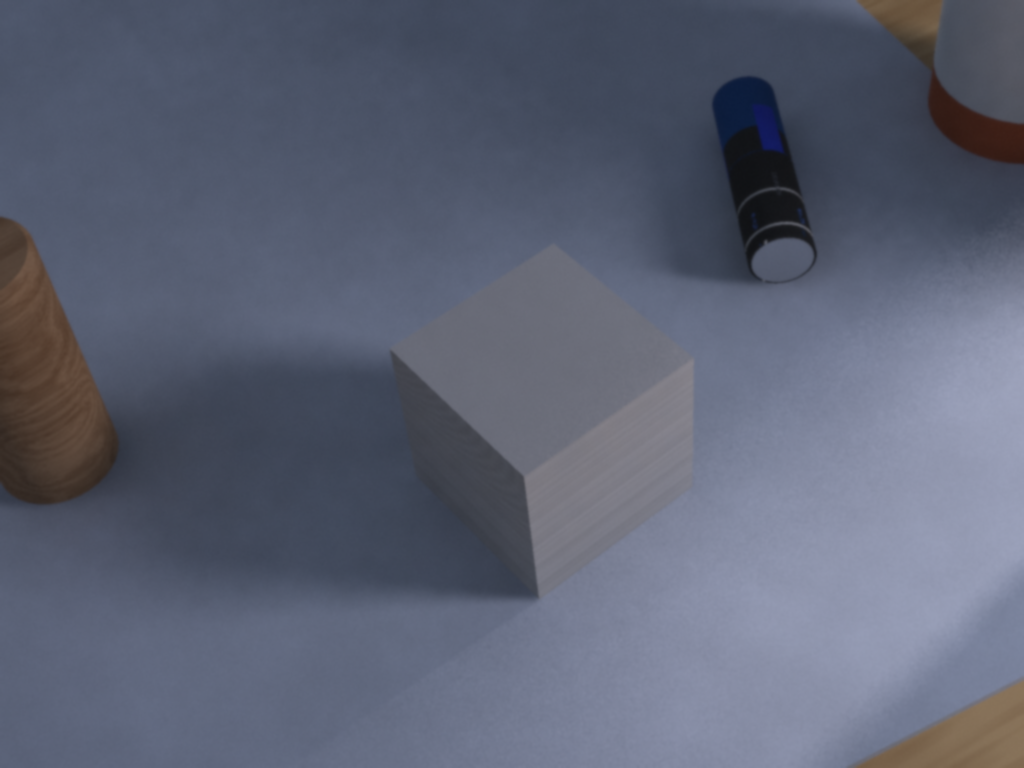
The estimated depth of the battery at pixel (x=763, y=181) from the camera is 17.1 inches.
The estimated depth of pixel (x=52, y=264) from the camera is 18.2 inches.
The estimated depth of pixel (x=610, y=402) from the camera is 13.9 inches.
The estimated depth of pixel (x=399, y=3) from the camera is 20.7 inches.
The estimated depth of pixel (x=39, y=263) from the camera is 14.4 inches.
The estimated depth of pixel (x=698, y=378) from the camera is 16.4 inches.
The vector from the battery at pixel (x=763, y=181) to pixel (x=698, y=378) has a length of 2.3 inches.
